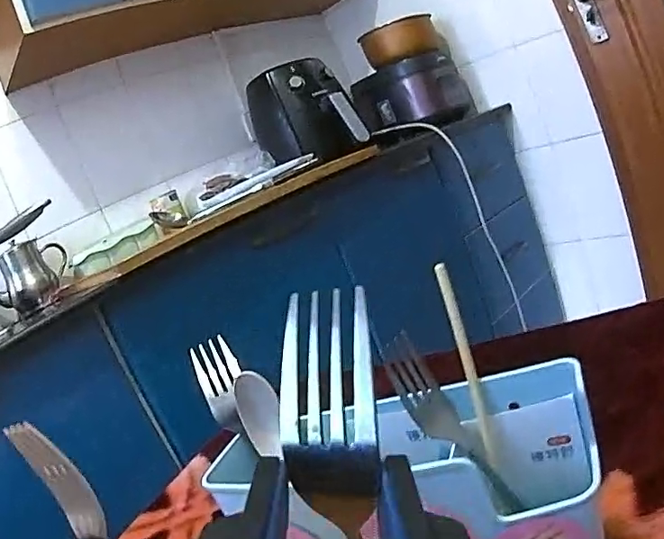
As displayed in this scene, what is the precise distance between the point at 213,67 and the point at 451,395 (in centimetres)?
147.2

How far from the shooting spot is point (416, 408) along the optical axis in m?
0.256

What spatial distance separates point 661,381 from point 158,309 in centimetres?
70.0

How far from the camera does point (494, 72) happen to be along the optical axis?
149.9 cm

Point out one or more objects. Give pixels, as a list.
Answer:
- metal fork (332, 393)

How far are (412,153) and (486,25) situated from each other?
21.62 inches

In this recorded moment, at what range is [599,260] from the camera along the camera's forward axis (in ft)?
4.939

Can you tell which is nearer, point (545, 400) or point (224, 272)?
point (545, 400)

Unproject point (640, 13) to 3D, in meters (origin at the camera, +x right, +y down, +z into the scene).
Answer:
(0.723, -0.630, 1.067)

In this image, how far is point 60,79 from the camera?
1.233m

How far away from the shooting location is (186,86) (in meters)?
1.456

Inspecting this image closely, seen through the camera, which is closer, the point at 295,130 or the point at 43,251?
the point at 43,251

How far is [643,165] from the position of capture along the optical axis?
1.219 metres

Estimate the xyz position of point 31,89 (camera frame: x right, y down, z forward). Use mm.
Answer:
(-742, -470, 1184)

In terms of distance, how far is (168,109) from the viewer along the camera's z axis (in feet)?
4.644

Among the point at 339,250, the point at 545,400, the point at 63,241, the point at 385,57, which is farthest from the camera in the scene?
the point at 385,57

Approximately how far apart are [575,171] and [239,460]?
143.0 centimetres

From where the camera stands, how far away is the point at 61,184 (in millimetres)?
1219
